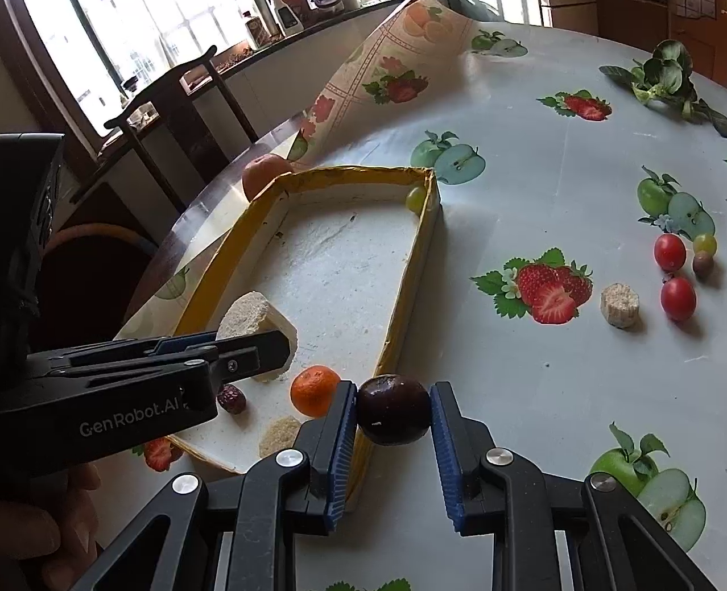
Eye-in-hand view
Q1. Would you say the surface at column 198, row 82 sits under 2 metres away from the camera? True or false?
A1. true

Q2. What's nearer the camera in this picture, the surface at column 208, row 89 or the surface at column 313, row 411? Reply in plain English.
A2. The surface at column 313, row 411, by the look of it.

Q3. Tell me how far into the scene the surface at column 505, row 180 sits, measured from the camera. Tell me briefly.
A3. 0.316 metres or so.

Q4. Taking depth into account, what's the distance between the surface at column 154, row 166 and the surface at column 505, row 180? Answer in a sentence.
A4. I get 1.120 metres.

Q5. For this image, is the surface at column 681, row 284 less than 0.3 metres away from the camera? True or false?
A5. true

Q6. From this vantage point, how far off is the surface at column 154, row 166? Tell me briefly.
A6. Maybe 0.973 metres.

Q7. What's the depth of the surface at column 431, row 158 in this frame? Answer in a sentence.
A7. That's 0.371 metres.

Q8. Give the 3D distance separating the surface at column 208, row 89 and the surface at column 681, row 284. Answer in a sentence.
A8. The distance is about 1.342 metres.

